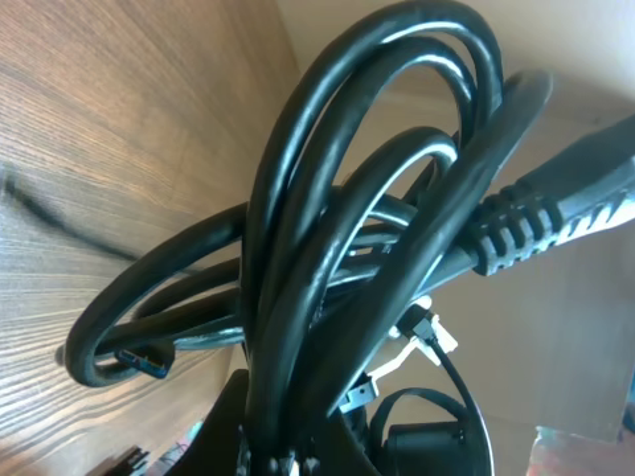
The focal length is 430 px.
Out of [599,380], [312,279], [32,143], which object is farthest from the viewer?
[599,380]

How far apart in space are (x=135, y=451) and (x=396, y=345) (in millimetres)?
482

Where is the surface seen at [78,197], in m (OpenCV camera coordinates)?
(-0.206, -0.035, 0.351)

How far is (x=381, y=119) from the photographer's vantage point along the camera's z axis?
0.980m

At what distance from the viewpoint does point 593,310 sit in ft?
2.950

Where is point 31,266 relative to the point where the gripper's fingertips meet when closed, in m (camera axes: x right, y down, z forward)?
(-0.215, -0.012, 0.222)

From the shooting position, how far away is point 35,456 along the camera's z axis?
37.2 centimetres

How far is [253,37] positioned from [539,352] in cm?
81.5

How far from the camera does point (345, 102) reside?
0.084 metres

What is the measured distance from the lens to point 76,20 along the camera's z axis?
305mm

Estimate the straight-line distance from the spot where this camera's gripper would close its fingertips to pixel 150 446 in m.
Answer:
0.655

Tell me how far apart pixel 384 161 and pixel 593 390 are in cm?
101.5

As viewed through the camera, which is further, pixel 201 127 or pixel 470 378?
pixel 470 378

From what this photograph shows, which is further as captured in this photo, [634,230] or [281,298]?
[634,230]

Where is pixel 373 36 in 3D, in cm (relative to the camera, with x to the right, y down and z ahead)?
(1.1, -3.9, 8.4)

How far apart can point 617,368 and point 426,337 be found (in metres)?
0.797

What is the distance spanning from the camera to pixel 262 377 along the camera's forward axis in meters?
0.081

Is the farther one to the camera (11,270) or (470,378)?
(470,378)

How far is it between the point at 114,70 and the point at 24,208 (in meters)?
0.146

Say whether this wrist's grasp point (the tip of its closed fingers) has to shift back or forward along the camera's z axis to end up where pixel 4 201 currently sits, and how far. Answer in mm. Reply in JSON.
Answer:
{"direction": "forward", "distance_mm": 184}

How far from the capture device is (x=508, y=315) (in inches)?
36.44

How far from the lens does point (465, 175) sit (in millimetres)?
84

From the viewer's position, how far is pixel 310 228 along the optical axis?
0.084 meters

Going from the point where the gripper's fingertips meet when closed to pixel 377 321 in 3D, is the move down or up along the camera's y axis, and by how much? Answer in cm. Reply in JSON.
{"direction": "up", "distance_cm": 1.8}

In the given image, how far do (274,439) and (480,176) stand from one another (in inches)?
2.53

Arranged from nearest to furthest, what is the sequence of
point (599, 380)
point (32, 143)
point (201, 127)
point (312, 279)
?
point (312, 279)
point (32, 143)
point (201, 127)
point (599, 380)

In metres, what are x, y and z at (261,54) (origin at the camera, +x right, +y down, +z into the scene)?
(-0.094, -0.304, 0.704)
